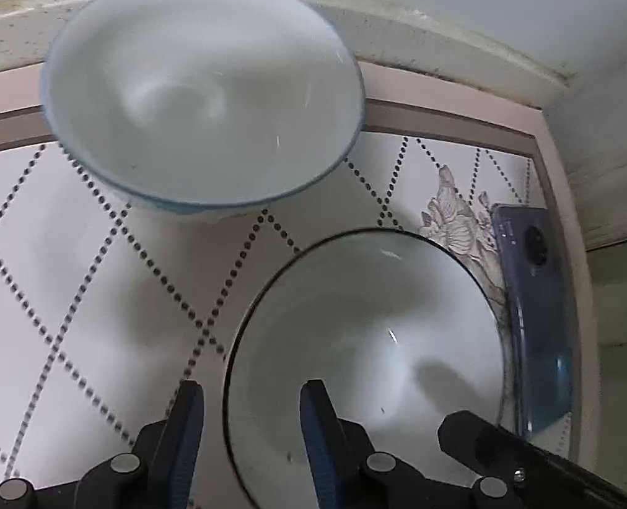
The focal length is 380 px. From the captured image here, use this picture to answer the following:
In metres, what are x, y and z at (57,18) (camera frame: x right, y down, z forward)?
(-0.130, -0.136, 0.143)

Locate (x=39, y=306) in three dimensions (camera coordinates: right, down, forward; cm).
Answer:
(-12.4, 2.2, 14.0)

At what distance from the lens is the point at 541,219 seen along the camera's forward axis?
0.878 feet

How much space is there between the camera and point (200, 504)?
5.76 inches

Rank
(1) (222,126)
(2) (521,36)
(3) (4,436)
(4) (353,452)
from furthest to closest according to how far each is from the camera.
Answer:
(2) (521,36), (1) (222,126), (3) (4,436), (4) (353,452)

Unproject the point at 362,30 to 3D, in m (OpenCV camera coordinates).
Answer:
(0.037, -0.144, 0.215)

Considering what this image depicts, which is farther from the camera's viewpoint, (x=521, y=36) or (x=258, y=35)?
(x=521, y=36)

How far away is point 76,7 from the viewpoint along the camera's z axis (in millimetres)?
142

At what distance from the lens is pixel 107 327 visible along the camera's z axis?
5.93 inches

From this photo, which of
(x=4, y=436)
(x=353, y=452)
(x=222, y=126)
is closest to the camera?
(x=353, y=452)

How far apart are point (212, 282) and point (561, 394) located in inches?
11.03

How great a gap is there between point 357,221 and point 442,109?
0.407 ft

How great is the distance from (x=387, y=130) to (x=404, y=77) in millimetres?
56

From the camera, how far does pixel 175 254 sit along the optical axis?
0.169m

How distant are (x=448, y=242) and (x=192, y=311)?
15.8 centimetres

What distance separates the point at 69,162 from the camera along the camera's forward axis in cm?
15.9

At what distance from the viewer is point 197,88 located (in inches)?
7.15

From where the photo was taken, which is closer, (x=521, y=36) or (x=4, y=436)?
(x=4, y=436)

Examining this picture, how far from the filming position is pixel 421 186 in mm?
231

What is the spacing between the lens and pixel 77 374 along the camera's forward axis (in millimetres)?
141

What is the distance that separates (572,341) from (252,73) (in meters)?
0.311

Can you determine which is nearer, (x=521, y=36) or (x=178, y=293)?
(x=178, y=293)

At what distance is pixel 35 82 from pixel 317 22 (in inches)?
6.22
